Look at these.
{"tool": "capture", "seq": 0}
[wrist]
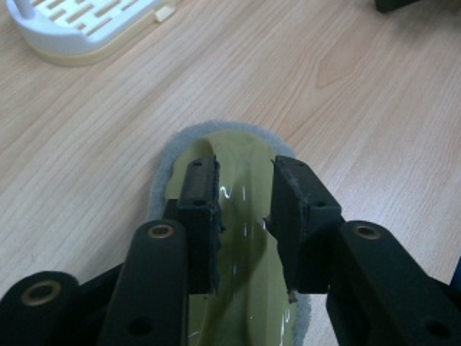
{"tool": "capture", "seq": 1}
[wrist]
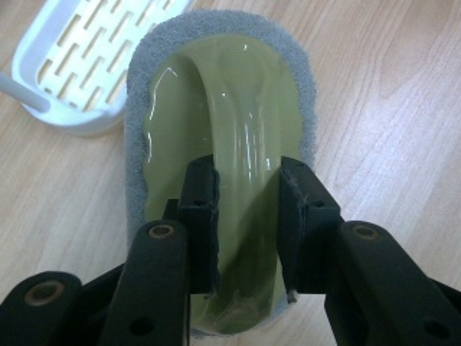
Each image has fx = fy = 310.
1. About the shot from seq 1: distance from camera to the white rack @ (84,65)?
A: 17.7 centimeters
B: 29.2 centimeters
A
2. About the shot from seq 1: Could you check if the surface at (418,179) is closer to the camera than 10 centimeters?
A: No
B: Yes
A
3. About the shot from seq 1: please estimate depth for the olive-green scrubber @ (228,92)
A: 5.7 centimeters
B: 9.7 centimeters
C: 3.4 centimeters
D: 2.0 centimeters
B
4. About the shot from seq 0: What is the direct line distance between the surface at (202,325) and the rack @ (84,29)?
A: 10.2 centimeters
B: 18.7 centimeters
B
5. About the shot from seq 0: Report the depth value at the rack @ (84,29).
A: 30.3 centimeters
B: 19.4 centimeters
B
